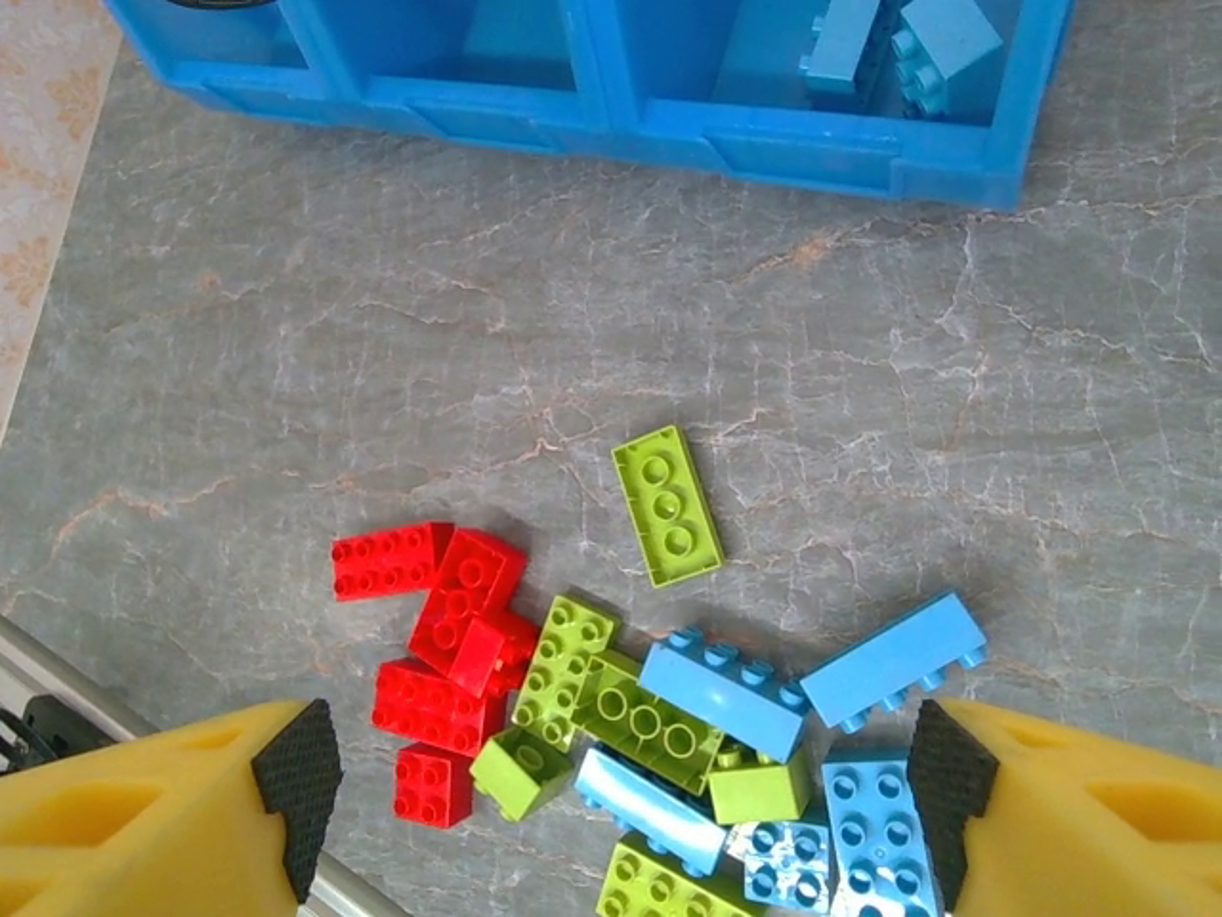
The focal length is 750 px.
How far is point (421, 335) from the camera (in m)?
0.40
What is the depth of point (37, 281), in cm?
56.3
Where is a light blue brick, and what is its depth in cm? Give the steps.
Pixel: (676, 822)
Endpoints: (583, 761), (719, 854)
Size in pixels = sqrt((719 - 583)^2 + (854 - 761)^2) = 165 px
Actual size: about 6.2 cm
Depth = focal length * actual size / size in pixels = 750 * 6.2 / 165 = 28.2 cm
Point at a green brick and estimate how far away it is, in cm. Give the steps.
Pixel: (663, 491)
Endpoints: (645, 436), (690, 576)
Size in pixels = sqrt((690 - 645)^2 + (576 - 436)^2) = 147 px
Actual size: about 6.4 cm
Depth = focal length * actual size / size in pixels = 750 * 6.4 / 147 = 32.7 cm
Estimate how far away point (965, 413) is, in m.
0.29
